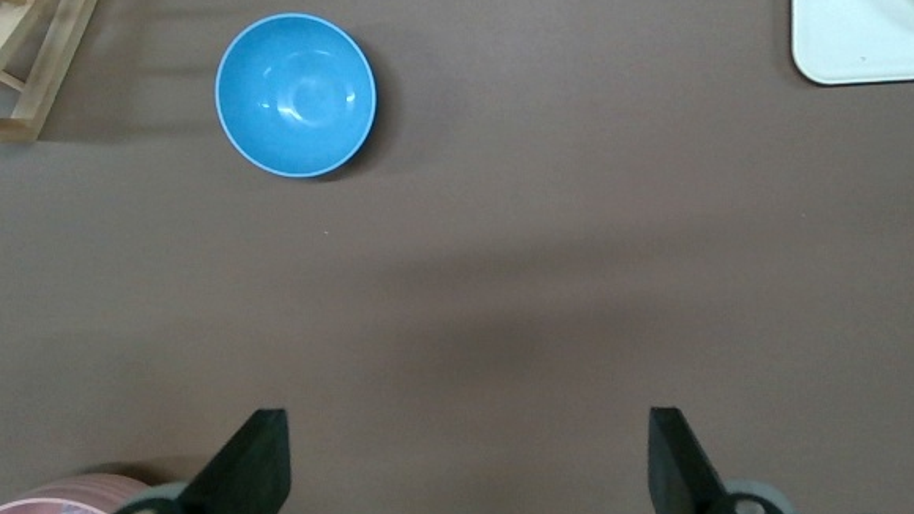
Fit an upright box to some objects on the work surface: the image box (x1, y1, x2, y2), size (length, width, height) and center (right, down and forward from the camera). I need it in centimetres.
blue bowl: [216, 13, 377, 177]; [13.1, 12.4, 5.0]; [-13.4, -13.9, 53.2] cm

